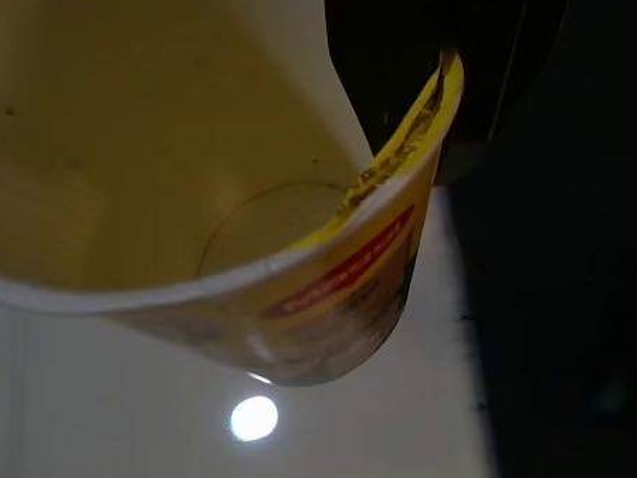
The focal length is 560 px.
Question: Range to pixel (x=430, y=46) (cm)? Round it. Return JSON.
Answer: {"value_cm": 7}

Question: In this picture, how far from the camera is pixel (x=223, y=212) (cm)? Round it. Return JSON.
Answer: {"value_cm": 14}

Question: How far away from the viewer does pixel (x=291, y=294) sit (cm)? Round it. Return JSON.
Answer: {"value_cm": 6}

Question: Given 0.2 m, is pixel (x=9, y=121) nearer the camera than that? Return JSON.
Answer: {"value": true}

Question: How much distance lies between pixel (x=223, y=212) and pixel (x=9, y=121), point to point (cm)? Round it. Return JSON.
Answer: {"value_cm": 6}

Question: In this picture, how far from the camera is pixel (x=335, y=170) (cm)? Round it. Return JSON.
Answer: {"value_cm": 15}

